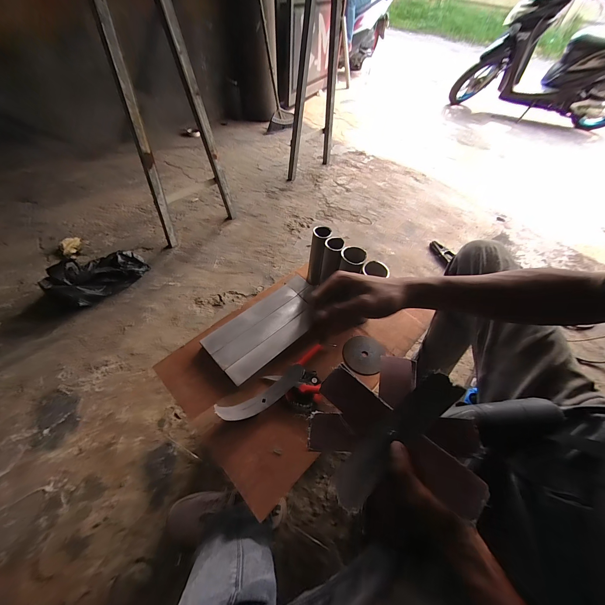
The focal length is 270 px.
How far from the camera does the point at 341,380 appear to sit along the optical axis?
361 millimetres

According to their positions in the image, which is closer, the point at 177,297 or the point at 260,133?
the point at 177,297

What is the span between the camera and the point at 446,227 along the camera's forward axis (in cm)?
153.2

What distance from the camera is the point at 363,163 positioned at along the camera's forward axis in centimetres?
197.5

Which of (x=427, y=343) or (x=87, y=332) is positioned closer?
(x=427, y=343)

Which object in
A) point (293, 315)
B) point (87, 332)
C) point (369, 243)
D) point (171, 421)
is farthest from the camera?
point (369, 243)

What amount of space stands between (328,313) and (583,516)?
1.124ft

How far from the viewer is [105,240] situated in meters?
1.256

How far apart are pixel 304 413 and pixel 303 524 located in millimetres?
355

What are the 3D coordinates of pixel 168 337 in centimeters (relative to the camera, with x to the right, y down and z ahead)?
(-48.7, 12.6, 96.3)

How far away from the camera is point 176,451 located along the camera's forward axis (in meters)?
0.749

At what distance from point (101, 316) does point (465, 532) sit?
1189 mm

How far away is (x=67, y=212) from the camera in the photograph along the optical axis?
4.550ft

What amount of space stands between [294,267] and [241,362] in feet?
2.332

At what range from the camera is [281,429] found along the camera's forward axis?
537 mm

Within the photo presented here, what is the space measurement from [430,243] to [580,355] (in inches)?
29.68

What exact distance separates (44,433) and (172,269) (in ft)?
2.251

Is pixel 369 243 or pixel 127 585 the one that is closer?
pixel 127 585

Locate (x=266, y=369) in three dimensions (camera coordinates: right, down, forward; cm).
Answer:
(-8.2, 15.5, 61.3)

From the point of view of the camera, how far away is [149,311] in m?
1.022

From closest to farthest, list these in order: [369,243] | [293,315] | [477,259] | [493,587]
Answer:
[493,587] < [477,259] < [293,315] < [369,243]

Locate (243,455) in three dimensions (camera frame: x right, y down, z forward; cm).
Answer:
(-11.3, 29.1, 50.7)

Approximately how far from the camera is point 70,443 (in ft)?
2.454
